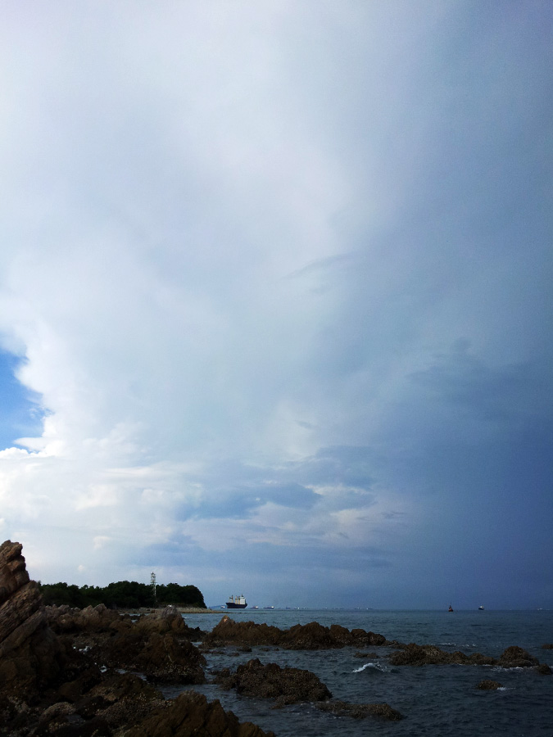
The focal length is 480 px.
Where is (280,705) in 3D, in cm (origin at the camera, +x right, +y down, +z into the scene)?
(24, 1954, 2769)

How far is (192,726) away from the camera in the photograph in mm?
18406

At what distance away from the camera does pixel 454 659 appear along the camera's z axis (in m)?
46.1

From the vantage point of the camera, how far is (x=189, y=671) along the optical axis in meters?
35.5

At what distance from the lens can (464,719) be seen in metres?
26.1

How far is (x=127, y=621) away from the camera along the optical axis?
2638 inches

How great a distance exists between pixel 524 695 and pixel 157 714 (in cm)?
2548

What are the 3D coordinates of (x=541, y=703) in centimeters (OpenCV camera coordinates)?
(1645, 2073, 2959)

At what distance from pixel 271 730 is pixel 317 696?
7.26 meters

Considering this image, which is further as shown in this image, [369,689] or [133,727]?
[369,689]

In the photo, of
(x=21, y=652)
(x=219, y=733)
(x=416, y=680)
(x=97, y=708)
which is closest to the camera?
(x=219, y=733)

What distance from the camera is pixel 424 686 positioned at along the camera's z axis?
3459 cm

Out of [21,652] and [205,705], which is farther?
[21,652]

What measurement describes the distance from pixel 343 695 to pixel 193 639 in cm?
4148

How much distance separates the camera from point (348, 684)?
3497 cm

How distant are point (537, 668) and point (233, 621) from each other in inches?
1725

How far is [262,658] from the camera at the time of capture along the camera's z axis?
47.8 m

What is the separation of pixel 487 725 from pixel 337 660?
2605 centimetres

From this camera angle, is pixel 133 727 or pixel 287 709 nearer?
pixel 133 727

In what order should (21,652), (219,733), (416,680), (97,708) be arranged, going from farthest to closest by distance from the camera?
(416,680), (21,652), (97,708), (219,733)

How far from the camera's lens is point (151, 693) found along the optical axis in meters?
24.9

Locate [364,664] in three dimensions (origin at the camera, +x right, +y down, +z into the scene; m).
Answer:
(8.14, 27.49, 44.34)

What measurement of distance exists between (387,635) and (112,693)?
2631 inches
